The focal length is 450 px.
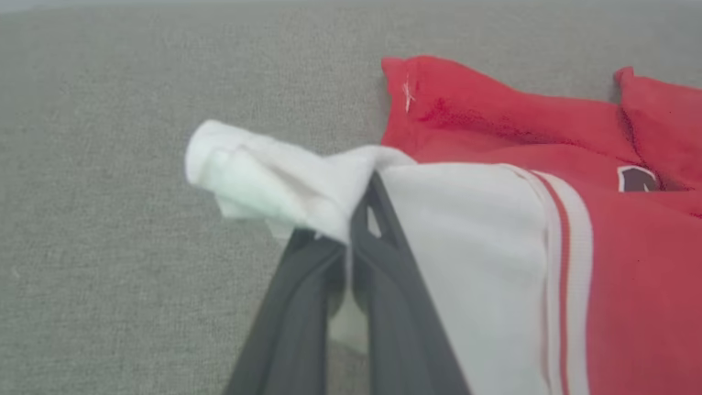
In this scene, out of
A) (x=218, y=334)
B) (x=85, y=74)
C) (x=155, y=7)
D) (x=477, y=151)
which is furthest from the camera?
(x=155, y=7)

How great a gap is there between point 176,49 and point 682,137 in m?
0.358

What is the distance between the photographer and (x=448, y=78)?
27.5 centimetres

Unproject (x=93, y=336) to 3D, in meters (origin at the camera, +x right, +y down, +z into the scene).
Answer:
(-0.122, 0.066, 0.222)

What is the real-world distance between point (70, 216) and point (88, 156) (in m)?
0.044

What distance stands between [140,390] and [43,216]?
0.119 metres

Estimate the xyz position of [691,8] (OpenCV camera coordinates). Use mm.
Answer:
(350, -193, 425)

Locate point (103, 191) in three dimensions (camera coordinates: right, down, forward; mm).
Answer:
(-146, -4, 267)

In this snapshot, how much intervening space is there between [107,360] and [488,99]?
0.244m

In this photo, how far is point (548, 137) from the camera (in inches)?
10.39

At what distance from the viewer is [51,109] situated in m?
0.305

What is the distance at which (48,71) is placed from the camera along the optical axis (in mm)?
331

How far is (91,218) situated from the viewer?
0.256 metres

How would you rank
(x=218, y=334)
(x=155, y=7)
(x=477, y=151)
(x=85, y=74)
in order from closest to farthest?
(x=218, y=334)
(x=477, y=151)
(x=85, y=74)
(x=155, y=7)

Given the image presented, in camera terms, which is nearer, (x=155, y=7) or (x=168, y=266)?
(x=168, y=266)

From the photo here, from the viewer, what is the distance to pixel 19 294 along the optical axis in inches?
9.16

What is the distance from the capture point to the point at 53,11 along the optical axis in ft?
1.271

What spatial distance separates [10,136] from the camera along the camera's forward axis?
292 mm

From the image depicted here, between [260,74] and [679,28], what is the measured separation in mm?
390

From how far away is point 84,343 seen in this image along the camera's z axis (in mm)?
221

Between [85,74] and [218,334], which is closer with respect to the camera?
[218,334]

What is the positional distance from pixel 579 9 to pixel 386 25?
0.194m

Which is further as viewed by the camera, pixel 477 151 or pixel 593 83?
pixel 593 83
